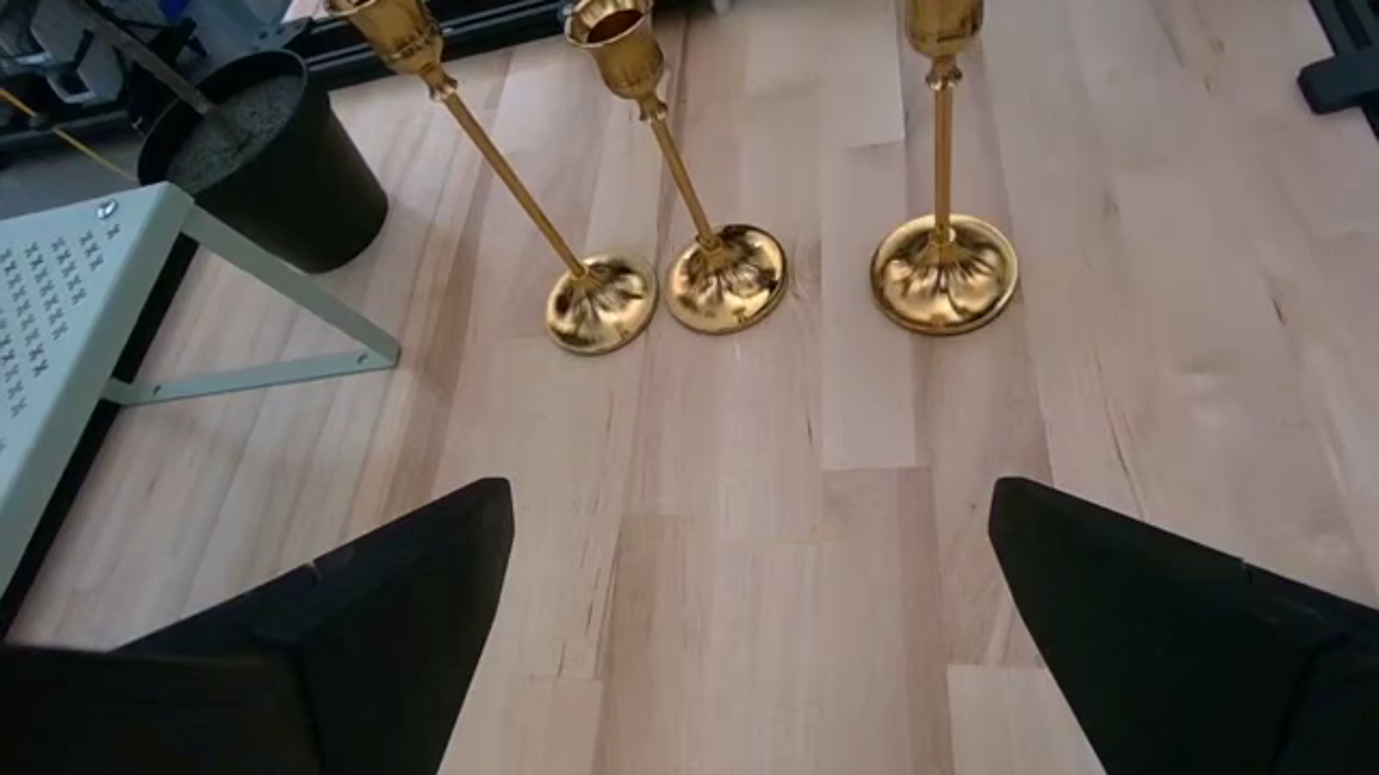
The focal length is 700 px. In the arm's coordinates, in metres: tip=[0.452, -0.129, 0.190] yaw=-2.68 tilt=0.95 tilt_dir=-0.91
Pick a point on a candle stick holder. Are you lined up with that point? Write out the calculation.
Candle stick holder: at (725, 278)
Going straight down, the gripper lands at: (855, 704)
Offset right in the image ≈ -0.038 m
Offset up in the image ≈ 0.199 m
Image right, in the arm's axes = (cos(yaw), sin(yaw)) = (cos(-2.68), sin(-2.68)) = (-0.895, -0.445)
Image up, in the arm's axes = (-sin(yaw), cos(yaw)) = (0.445, -0.895)
Move = offset right * image right + offset up * image up = -0.038 * (-0.895, -0.445) + 0.199 * (0.445, -0.895) = (0.123, -0.161) m
New position = tip + move = (0.452, -0.129) + (0.123, -0.161) = (0.575, -0.290) m
Distance to move = sqrt(0.123^2 + (-0.161)^2) = 0.203 m
Lined up (within 0.02 m)? 0.203 >= 0.02, so no
